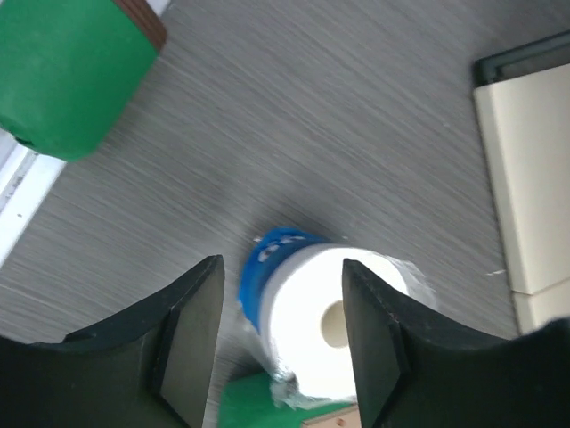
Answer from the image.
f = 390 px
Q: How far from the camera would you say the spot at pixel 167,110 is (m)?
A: 0.333 m
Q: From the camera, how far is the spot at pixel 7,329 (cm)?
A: 31.3 cm
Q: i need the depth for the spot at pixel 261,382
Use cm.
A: 32.4 cm
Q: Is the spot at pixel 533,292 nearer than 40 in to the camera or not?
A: yes
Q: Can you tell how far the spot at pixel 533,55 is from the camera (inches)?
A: 14.4 in
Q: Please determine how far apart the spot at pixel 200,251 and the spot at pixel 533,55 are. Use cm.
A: 36.8 cm
